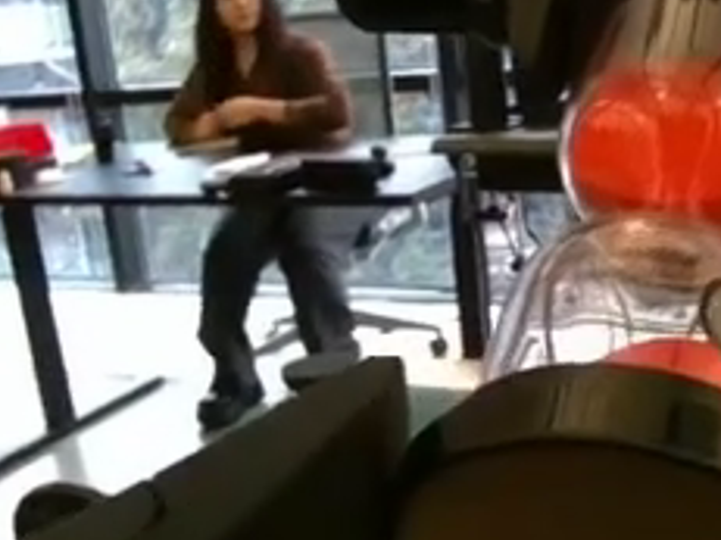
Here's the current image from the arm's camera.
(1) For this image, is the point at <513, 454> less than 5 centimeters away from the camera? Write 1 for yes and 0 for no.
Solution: 0
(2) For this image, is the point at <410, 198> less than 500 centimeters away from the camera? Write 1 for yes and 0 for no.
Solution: 1
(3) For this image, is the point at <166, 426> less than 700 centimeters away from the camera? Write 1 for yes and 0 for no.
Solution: 1
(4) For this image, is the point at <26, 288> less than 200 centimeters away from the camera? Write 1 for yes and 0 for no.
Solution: 0
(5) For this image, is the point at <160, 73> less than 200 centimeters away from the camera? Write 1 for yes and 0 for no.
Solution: 0
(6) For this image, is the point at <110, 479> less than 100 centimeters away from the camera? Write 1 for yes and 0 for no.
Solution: 0
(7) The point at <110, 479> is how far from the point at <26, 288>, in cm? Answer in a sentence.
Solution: Measured point to point, the point at <26, 288> and the point at <110, 479> are 61 centimeters apart.
